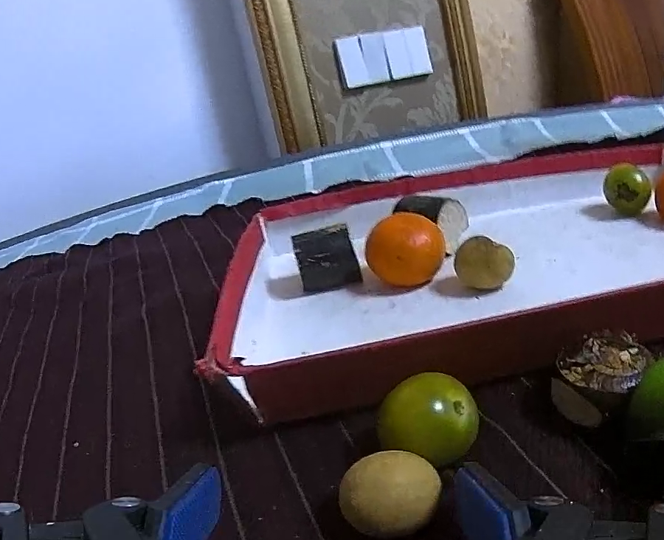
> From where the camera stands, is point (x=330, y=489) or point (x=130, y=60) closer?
point (x=330, y=489)
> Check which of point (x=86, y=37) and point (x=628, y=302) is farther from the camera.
point (x=86, y=37)
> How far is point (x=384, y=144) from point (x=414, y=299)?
about 37.8 cm
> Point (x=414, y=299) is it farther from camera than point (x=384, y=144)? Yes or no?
no
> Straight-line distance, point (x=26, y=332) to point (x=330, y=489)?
about 30.1 cm
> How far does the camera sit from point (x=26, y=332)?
about 37.2 cm
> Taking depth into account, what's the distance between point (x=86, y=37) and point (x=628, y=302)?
about 93.7 cm
